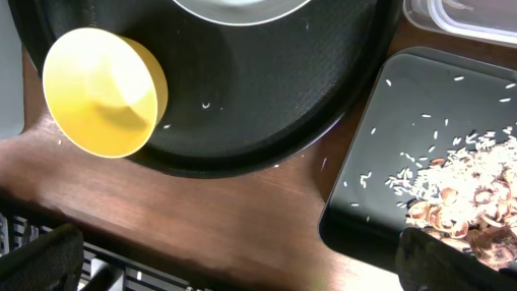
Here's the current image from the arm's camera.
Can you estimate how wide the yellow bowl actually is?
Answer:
Side to side, the width of the yellow bowl is about 12.0 cm.
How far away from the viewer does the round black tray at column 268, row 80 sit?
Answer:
From the viewpoint of this photo, the round black tray at column 268, row 80 is 30.4 cm away.
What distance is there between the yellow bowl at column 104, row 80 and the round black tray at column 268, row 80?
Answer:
The yellow bowl at column 104, row 80 and the round black tray at column 268, row 80 sit about 17.0 cm from each other.
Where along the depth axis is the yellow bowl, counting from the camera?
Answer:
Along the camera's viewing axis, the yellow bowl is 33.9 cm out.
